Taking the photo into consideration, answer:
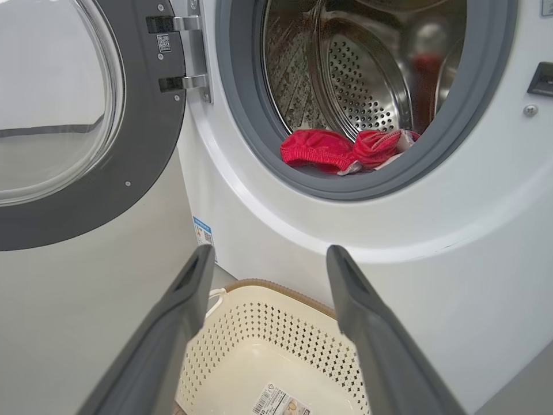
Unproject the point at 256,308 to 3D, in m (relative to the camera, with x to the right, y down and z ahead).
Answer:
(-0.032, 0.166, 0.463)

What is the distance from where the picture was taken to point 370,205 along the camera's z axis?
12.78 inches

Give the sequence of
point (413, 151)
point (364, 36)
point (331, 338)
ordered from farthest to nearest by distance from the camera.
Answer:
point (364, 36)
point (331, 338)
point (413, 151)

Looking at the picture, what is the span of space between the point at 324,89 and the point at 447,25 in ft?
0.815

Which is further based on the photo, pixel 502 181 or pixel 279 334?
pixel 279 334

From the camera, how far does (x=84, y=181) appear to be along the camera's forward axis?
35.9 cm

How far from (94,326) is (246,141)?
45.1 centimetres

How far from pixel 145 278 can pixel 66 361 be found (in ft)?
0.652

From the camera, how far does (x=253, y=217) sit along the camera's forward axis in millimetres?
452

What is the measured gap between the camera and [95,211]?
15.16 inches

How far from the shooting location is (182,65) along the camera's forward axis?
38.4 cm

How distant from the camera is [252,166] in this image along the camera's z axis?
0.429 meters

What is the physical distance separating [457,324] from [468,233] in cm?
10.5

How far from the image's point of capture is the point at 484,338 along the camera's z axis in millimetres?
280

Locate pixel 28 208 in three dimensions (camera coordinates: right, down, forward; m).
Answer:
(-0.310, 0.001, 0.330)

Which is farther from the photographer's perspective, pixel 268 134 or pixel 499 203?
pixel 268 134

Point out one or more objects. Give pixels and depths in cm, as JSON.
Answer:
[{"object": "basket", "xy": [261, 286], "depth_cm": 43.8}]

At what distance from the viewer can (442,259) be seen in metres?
0.275
